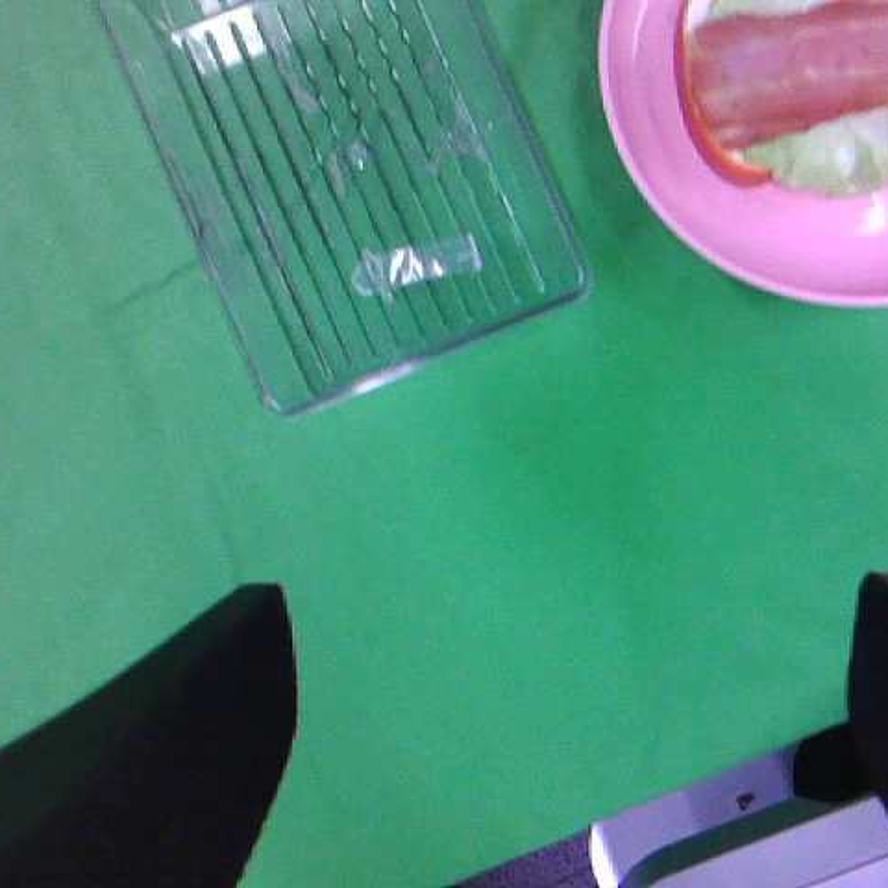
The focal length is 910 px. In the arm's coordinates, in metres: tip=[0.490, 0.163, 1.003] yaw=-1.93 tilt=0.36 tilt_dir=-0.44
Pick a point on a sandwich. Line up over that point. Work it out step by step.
Sandwich: pixel (826, 97)
Where the gripper would land: (538, 473)
Gap right in the picture ~ 0.114 m
Gap up in the picture ~ 0.155 m
Picture right, in the arm's axes = (cos(yaw), sin(yaw)) = (cos(-1.93), sin(-1.93)) = (-0.352, -0.936)
Picture up, in the arm's axes = (-sin(yaw), cos(yaw)) = (0.936, -0.352)
Move = gap right * picture right + gap up * picture up = 0.114 * (-0.352, -0.936) + 0.155 * (0.936, -0.352) = (0.105, -0.161) m
Goal = tip + move = (0.490, 0.163) + (0.105, -0.161) = (0.595, 0.002) m
Distance to move = sqrt(0.105**2 + (-0.161)**2) = 0.192 m
Lined up before moving (within 0.02 m)? 0.192 >= 0.02, so no
